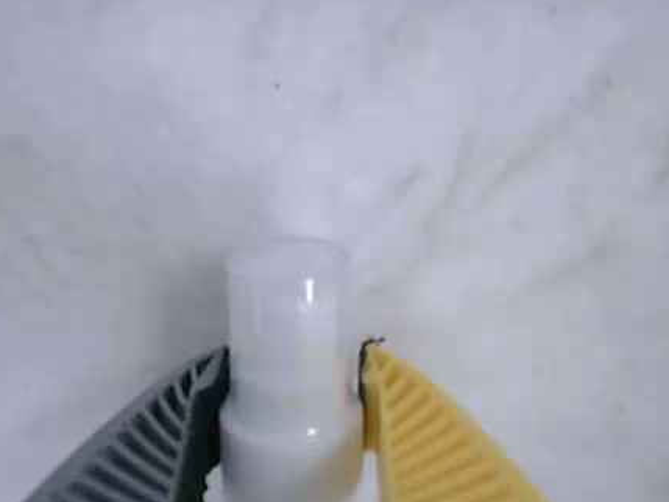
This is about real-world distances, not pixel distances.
Input: Distance of the spot at pixel (x=454, y=354) relative to the spot at pixel (x=222, y=306)? No need to be exact. Don't use digits.
Output: forty-six millimetres
Input: What is the distance between the camera and the spot at pixel (x=222, y=306)? No need to be exact. Don't use digits.
Output: one hundred thirty millimetres
Input: Looking at this photo, what's the depth of the spot at pixel (x=594, y=222)? No need to be exact. Don't use digits.
Output: one hundred thirty-four millimetres
